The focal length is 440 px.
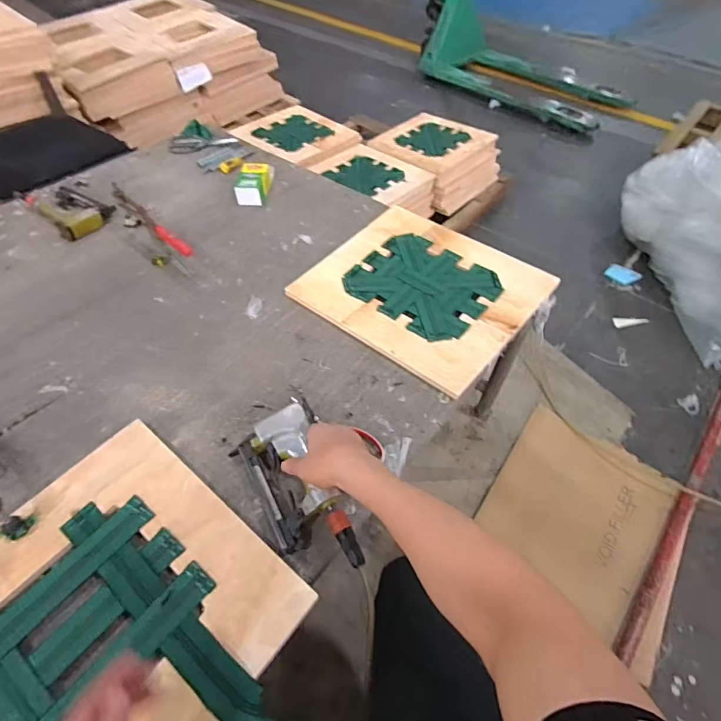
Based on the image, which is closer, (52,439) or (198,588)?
(198,588)

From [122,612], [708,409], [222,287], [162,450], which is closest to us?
[122,612]

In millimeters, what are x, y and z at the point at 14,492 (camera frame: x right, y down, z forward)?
(-508, 194, 642)

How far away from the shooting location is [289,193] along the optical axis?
3.806 feet

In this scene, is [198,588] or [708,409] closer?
[198,588]

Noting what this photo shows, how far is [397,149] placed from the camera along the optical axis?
1.86 metres

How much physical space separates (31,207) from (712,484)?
1968 millimetres

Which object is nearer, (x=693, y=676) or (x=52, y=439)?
(x=52, y=439)

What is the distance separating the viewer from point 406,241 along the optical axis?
3.321 ft

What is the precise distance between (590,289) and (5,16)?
2.42m

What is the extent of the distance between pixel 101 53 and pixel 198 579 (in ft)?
8.02

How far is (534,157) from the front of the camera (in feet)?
8.34

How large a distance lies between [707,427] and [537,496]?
0.62 m

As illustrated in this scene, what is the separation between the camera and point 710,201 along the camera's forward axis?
1.53 meters

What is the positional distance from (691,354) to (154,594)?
1.70 meters

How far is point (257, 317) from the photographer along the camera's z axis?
0.88 metres

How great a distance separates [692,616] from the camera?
42.20 inches

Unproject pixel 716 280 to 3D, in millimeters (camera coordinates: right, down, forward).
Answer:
(1237, -277, 1523)

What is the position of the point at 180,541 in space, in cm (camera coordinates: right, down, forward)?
(-24.3, 24.4, 58.9)

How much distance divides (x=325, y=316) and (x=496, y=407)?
0.71 meters

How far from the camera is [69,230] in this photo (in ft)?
3.26

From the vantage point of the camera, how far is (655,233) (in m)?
1.76

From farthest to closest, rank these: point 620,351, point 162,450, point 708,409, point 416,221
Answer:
point 620,351
point 708,409
point 416,221
point 162,450
